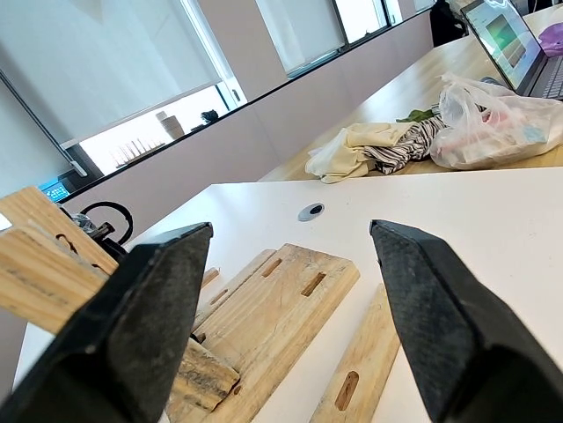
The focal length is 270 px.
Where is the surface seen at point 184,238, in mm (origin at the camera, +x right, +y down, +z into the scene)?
(-30, 5, 79)

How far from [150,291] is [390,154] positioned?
0.562 metres

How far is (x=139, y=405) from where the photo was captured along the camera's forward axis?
0.061m

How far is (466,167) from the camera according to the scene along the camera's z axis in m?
0.427

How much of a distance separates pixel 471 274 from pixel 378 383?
0.594 feet

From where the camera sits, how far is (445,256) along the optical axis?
65 mm

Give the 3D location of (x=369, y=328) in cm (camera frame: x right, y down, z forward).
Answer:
(7.1, 9.1, 23.0)

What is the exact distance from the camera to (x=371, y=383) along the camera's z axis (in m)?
0.198

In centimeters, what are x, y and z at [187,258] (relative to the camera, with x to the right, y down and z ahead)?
(-3.0, 1.1, 8.0)

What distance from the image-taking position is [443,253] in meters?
0.066

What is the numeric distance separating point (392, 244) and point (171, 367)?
0.072 m

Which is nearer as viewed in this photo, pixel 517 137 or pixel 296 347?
pixel 296 347

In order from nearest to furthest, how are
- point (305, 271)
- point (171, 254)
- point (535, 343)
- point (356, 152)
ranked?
point (535, 343)
point (171, 254)
point (305, 271)
point (356, 152)

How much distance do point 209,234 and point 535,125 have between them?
20.24 inches

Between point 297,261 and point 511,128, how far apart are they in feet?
1.239

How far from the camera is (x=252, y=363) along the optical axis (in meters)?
0.248

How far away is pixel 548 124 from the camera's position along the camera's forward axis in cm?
38.8

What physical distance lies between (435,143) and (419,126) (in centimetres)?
10.6

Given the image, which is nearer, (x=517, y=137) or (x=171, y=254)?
(x=171, y=254)

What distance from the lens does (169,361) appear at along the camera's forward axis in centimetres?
7.0

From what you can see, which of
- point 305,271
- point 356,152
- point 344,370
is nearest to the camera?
point 344,370

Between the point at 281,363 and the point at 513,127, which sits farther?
the point at 513,127

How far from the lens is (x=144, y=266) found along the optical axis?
6.3 cm
